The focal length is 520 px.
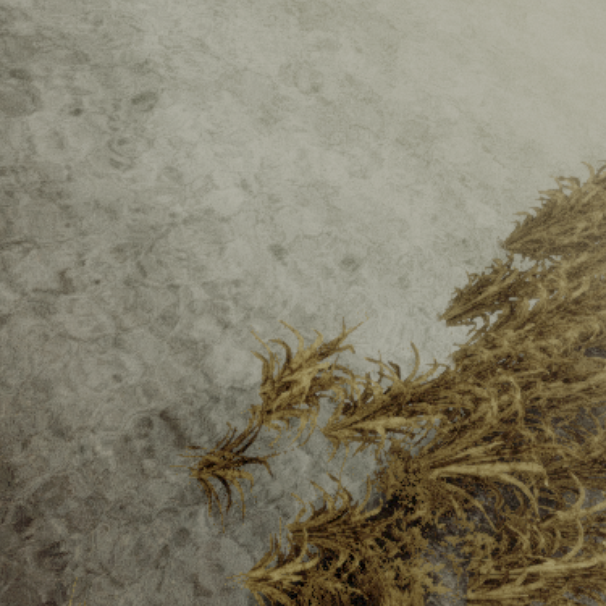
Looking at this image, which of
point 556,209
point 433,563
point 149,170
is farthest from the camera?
point 556,209

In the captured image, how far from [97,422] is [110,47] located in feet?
14.9

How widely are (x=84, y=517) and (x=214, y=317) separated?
87.2 inches

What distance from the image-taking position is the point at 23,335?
4.41m

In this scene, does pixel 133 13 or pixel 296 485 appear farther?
pixel 133 13

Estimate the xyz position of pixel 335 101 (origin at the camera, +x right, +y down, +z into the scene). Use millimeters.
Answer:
(468, -3130, 7917)

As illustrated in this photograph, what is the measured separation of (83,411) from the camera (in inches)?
175

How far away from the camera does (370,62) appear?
8.81 m

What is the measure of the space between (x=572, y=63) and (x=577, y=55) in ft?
2.00

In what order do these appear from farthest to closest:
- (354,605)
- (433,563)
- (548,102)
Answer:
(548,102), (433,563), (354,605)

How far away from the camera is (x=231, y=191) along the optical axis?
622 cm

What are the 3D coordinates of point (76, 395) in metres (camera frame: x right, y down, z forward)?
(-2.02, 0.81, 4.47)

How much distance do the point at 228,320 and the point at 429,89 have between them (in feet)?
20.9

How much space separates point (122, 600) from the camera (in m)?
4.10

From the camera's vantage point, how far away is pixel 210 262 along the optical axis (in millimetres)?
5689

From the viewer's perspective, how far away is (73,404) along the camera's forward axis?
4426mm

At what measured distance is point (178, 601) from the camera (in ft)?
14.1

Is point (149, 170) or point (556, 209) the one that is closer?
point (149, 170)

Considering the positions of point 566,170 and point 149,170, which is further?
point 566,170

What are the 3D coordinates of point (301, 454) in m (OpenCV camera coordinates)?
(-0.04, 1.54, 5.38)

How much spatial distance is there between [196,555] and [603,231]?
7312 mm

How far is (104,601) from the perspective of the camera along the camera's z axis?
13.2ft

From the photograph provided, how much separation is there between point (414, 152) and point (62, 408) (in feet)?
21.4
